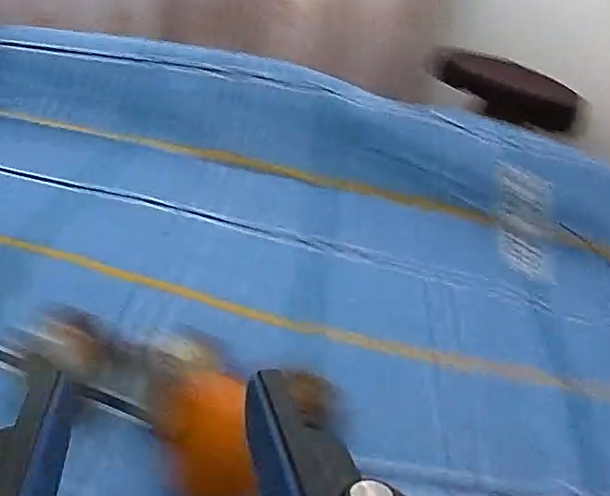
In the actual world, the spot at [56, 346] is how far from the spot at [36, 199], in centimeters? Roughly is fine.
17

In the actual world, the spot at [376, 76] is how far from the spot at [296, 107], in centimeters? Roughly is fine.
190

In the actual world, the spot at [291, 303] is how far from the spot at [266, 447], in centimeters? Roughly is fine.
20

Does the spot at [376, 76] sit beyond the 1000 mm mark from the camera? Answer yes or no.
yes

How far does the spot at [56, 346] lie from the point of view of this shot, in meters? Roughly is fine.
0.19

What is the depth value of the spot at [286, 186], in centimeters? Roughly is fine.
40

